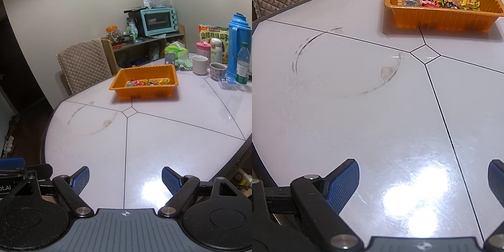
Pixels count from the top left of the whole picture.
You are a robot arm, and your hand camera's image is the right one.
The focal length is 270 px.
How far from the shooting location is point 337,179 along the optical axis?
117 mm

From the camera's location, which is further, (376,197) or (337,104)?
(337,104)

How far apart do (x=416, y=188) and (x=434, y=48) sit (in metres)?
0.310

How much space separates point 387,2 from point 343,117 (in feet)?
0.878

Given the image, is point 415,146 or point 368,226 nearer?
point 368,226

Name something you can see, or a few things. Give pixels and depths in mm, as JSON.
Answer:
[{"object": "orange tray", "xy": [445, 17], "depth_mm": 541}, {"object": "white table", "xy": [357, 122], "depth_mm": 440}]

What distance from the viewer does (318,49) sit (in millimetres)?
550

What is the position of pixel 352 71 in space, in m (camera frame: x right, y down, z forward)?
(-0.050, -0.102, 0.508)

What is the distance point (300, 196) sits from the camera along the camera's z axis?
88mm

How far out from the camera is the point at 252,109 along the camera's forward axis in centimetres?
46.3

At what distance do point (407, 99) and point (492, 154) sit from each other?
0.170 metres

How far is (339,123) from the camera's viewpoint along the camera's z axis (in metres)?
0.440

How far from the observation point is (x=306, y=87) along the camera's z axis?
48.8 cm

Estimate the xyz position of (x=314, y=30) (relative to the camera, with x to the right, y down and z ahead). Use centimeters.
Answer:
(-15.4, -21.5, 59.0)

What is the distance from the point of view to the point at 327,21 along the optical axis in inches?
24.11

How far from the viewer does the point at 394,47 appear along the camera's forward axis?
544mm

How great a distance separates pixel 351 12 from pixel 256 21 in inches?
10.39

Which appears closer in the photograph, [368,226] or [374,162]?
[368,226]
